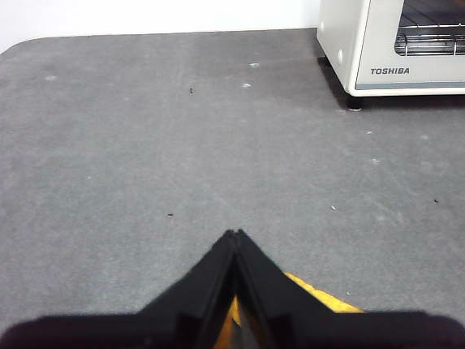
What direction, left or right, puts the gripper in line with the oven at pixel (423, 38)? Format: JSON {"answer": "right"}
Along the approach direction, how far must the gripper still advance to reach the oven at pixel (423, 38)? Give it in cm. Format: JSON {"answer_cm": 29.8}
